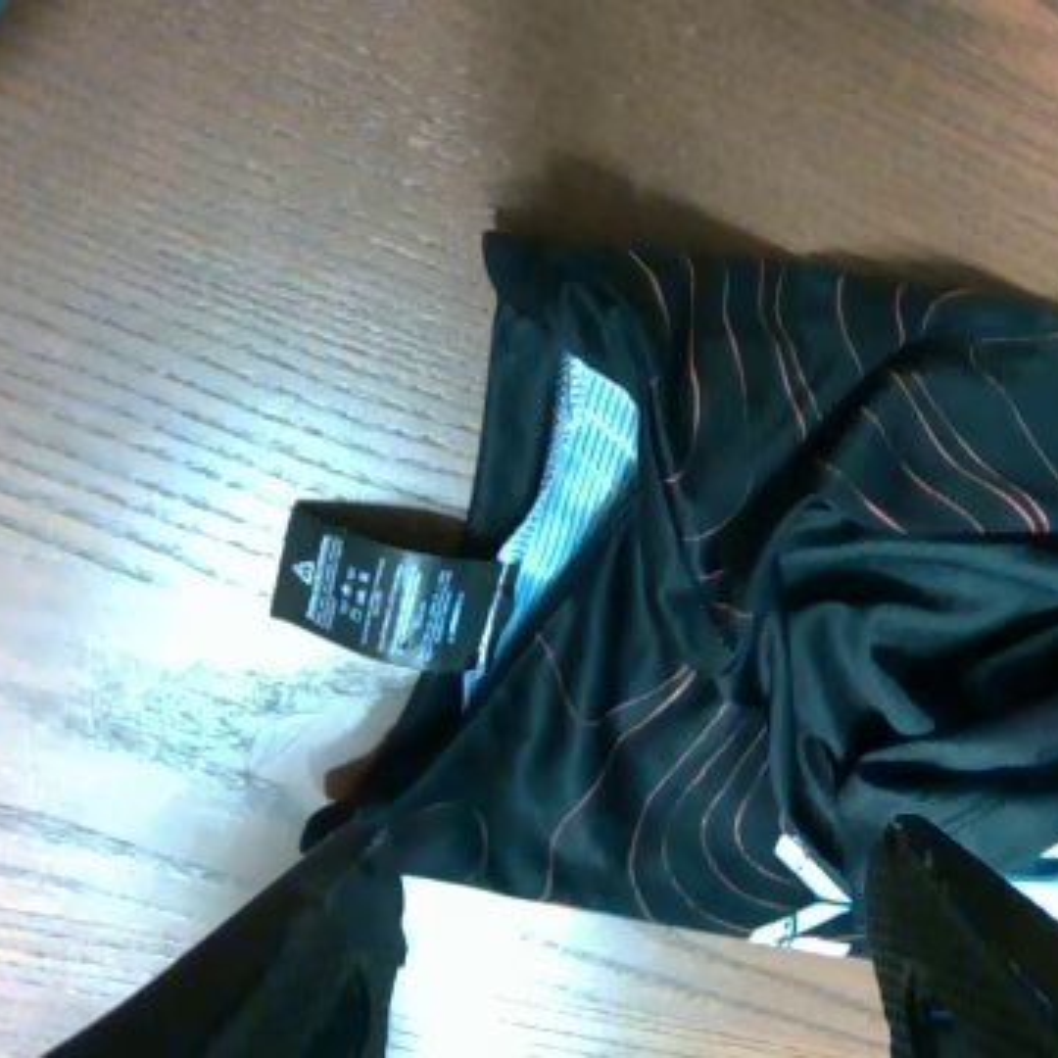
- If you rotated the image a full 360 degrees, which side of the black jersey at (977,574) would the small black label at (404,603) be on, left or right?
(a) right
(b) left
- b
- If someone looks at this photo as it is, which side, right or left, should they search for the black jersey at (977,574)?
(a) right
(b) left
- a
